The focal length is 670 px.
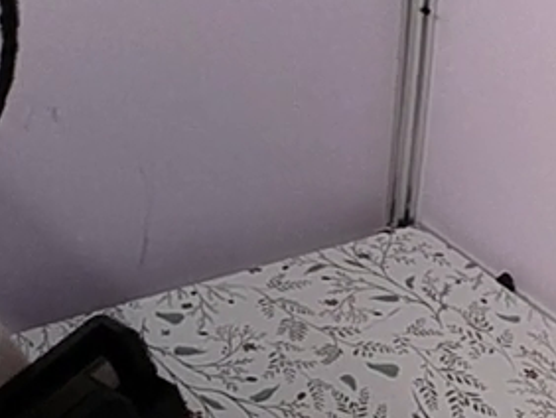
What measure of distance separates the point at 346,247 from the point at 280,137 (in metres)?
0.155

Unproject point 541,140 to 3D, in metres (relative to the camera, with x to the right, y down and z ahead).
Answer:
(0.281, -0.078, 0.684)

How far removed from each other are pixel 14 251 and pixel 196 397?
27.2cm

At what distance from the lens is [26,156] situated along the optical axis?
0.658m

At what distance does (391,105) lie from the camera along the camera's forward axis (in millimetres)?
852

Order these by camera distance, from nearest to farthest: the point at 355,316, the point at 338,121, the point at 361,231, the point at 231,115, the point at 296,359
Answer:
the point at 296,359
the point at 355,316
the point at 231,115
the point at 338,121
the point at 361,231

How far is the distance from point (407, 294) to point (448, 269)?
84 mm

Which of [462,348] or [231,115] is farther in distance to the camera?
[231,115]

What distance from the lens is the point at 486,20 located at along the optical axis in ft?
2.359

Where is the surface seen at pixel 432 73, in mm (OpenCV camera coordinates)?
(193, -172, 823)

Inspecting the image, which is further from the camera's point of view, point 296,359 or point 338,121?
point 338,121

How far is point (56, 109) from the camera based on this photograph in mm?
656

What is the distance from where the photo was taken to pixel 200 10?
0.687 m

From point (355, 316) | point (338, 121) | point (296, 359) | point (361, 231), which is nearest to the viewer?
point (296, 359)

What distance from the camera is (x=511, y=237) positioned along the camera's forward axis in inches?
29.71

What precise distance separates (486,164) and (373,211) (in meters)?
0.190

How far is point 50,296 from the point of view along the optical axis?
2.396 feet

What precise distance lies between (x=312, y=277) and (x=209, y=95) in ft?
0.763

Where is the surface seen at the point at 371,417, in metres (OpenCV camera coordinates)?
(0.081, 0.177, 0.552)

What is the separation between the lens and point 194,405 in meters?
0.564

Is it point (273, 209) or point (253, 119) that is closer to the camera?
point (253, 119)

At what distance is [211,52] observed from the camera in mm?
712

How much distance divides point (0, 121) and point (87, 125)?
0.299ft
